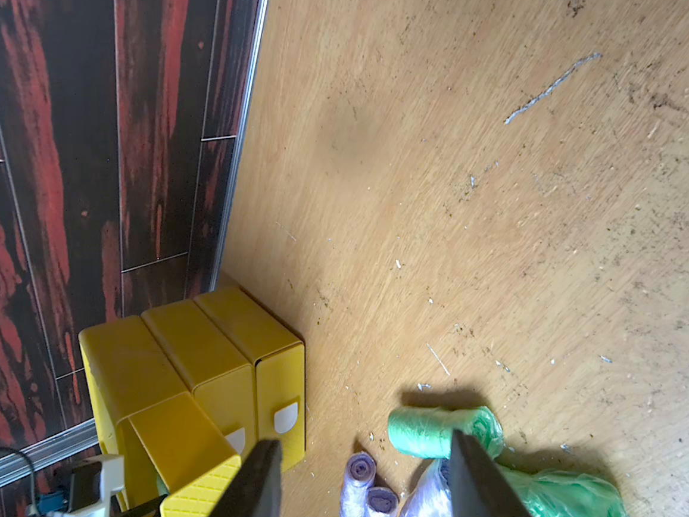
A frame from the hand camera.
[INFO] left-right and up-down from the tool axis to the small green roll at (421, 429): right: 5.6 centimeters, down: 21.2 centimeters
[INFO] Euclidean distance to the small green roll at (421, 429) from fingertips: 28.3 centimeters
